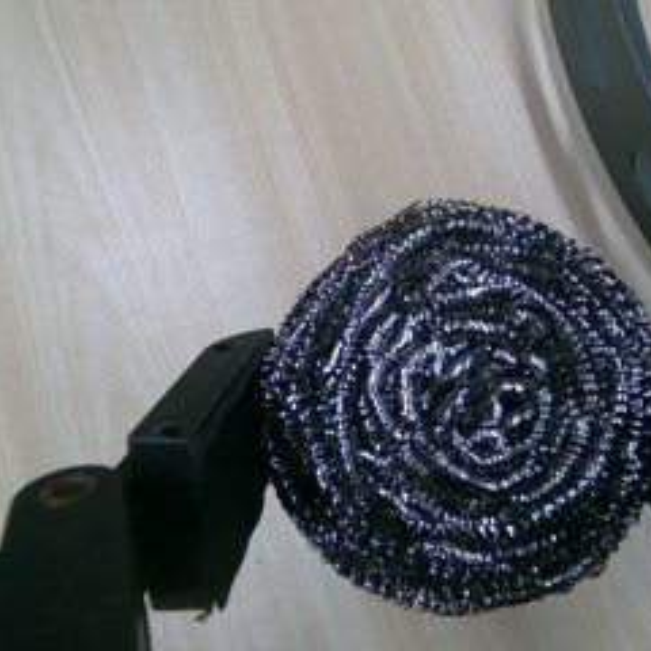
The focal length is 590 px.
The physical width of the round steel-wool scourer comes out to 2 inches.
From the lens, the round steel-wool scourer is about 3 inches away.
